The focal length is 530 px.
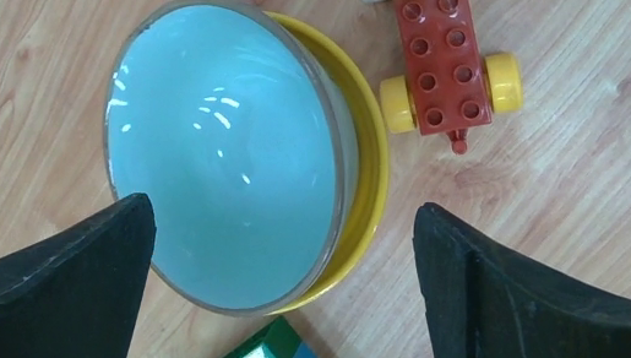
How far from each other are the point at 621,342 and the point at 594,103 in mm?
227

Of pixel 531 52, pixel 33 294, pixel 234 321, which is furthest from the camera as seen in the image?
pixel 234 321

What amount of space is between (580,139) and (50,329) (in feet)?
0.787

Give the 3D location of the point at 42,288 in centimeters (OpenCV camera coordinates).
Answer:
(-4.6, 1.8, 8.8)

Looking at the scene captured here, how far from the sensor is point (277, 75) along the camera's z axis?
192 millimetres

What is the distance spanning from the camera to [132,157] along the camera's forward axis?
0.728 ft

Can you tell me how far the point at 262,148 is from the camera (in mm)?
206

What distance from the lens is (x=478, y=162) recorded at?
266mm

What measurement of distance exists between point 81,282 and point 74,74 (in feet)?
0.811

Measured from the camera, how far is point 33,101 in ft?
1.060

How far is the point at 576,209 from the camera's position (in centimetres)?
25.9

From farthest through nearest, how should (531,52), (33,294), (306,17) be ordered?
1. (306,17)
2. (531,52)
3. (33,294)

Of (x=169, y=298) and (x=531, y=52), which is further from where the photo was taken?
(x=169, y=298)

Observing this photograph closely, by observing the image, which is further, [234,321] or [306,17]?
[234,321]

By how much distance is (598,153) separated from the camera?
252 mm

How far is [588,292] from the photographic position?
84 mm

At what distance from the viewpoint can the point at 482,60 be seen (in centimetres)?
25.3

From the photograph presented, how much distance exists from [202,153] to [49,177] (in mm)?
169

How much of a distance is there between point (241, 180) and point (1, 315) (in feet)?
0.454

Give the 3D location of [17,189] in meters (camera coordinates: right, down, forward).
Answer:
(-0.196, 0.007, 0.341)

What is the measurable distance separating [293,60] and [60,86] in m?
0.204

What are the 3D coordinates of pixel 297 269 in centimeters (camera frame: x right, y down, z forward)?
(-0.7, 3.1, 18.5)

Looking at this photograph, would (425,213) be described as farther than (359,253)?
No
